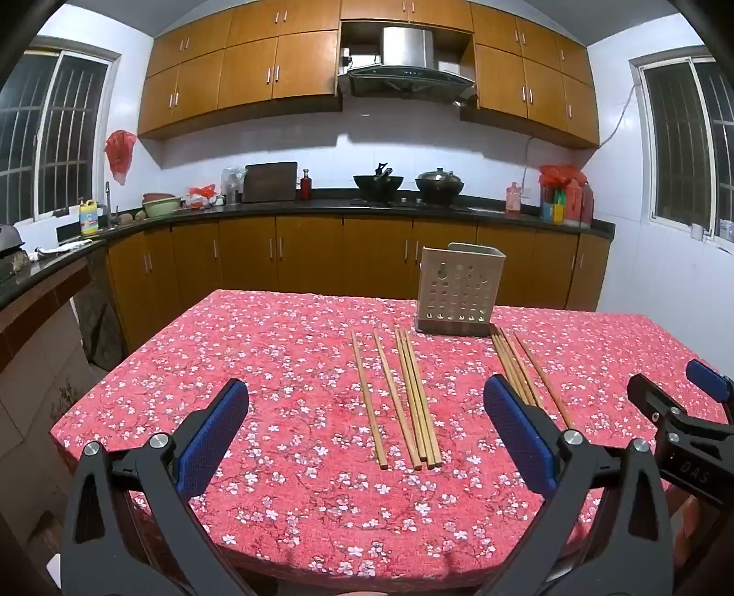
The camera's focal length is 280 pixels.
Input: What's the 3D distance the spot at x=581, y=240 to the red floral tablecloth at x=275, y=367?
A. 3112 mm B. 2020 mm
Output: B. 2020 mm
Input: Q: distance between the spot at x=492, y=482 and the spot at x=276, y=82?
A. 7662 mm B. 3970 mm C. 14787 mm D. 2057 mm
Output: D. 2057 mm
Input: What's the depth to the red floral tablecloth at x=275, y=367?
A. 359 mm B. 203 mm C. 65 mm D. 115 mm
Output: A. 359 mm
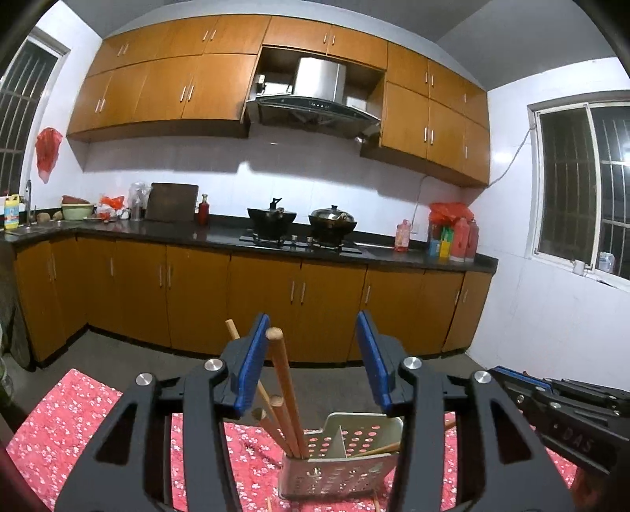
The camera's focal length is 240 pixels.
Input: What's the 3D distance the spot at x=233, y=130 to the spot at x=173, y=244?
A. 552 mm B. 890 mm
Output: B. 890 mm
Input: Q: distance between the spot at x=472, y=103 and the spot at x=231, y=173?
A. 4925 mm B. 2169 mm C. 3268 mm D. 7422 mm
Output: B. 2169 mm
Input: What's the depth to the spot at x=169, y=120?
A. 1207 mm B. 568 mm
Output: A. 1207 mm
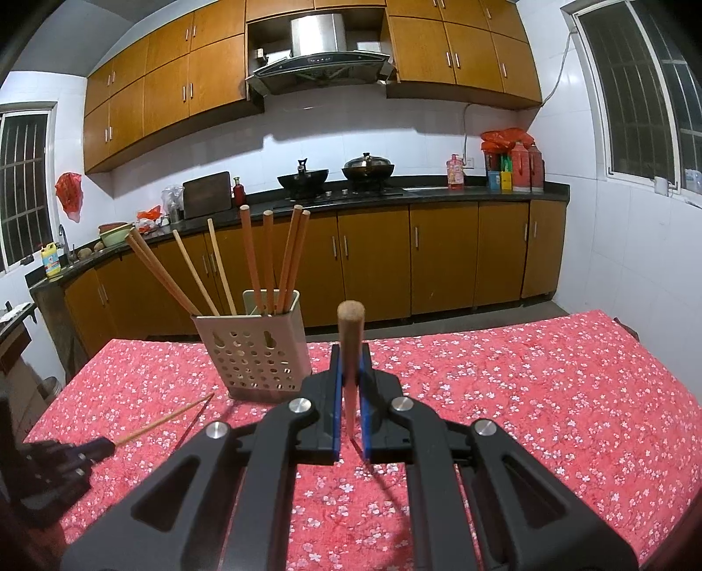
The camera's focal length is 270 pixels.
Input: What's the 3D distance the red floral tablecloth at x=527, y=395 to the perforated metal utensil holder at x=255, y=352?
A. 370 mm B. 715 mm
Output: A. 370 mm
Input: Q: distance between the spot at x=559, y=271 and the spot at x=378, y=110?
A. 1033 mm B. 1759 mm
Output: B. 1759 mm
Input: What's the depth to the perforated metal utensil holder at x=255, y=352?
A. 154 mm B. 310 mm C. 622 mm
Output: B. 310 mm
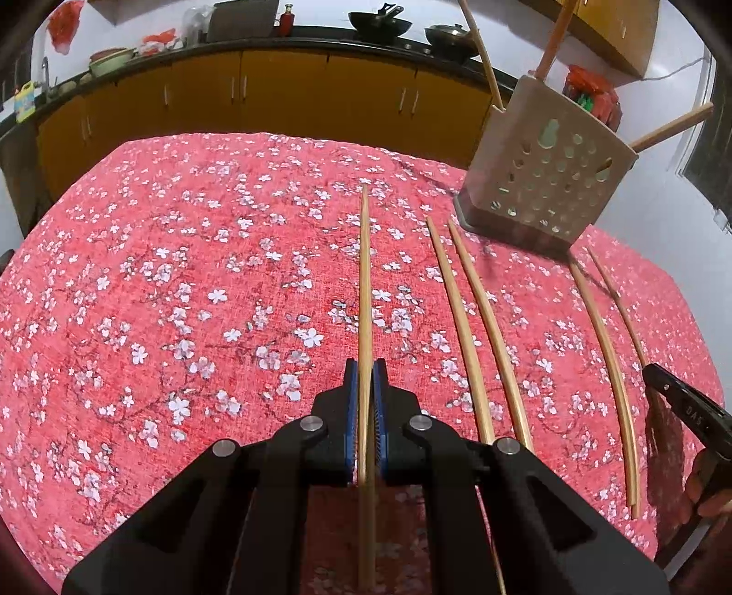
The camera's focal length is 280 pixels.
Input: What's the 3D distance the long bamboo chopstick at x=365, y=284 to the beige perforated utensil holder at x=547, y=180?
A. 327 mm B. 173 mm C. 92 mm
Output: B. 173 mm
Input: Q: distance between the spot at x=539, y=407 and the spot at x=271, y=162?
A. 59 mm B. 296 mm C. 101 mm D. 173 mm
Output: B. 296 mm
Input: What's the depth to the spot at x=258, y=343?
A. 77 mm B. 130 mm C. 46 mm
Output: B. 130 mm
